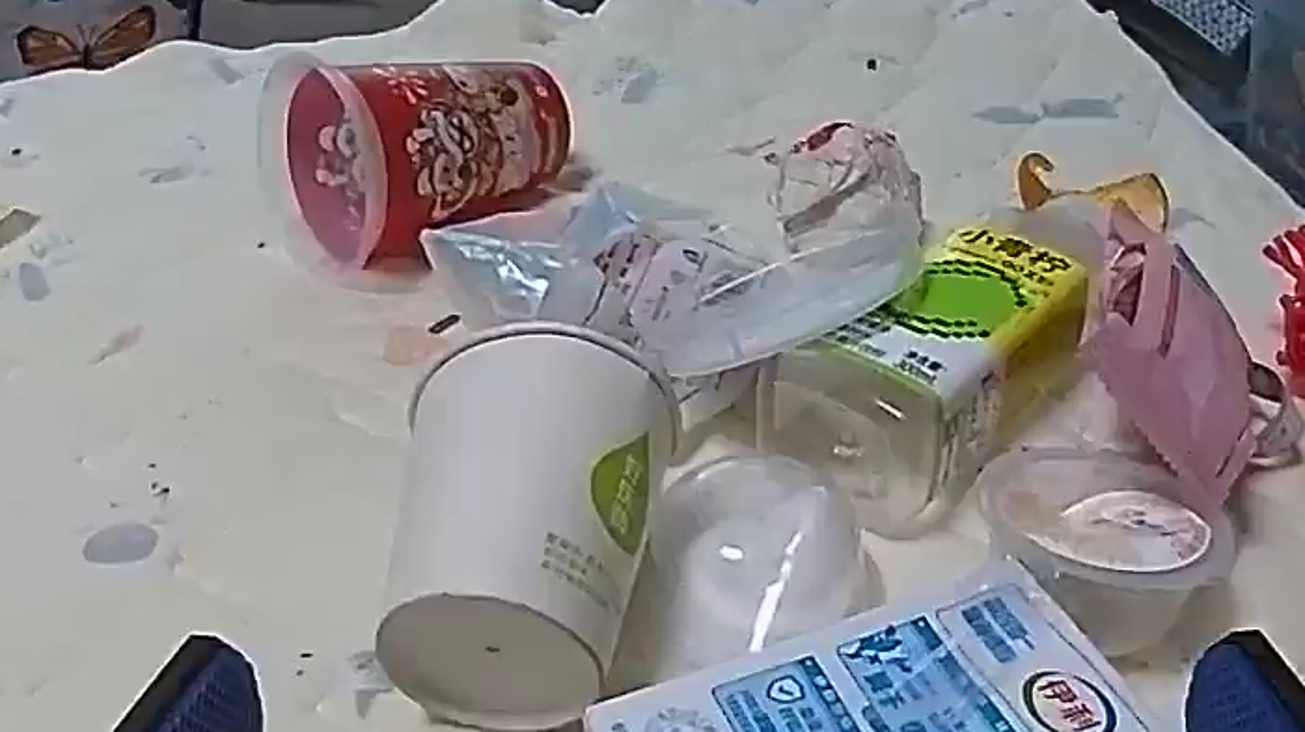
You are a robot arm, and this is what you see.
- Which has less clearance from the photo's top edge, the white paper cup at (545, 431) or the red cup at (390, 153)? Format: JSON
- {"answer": "the red cup"}
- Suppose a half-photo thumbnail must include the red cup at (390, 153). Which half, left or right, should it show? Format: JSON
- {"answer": "left"}
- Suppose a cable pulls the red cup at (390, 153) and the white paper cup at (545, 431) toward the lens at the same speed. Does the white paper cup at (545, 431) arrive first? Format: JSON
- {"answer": "yes"}
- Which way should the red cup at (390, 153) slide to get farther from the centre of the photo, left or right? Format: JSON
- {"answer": "left"}
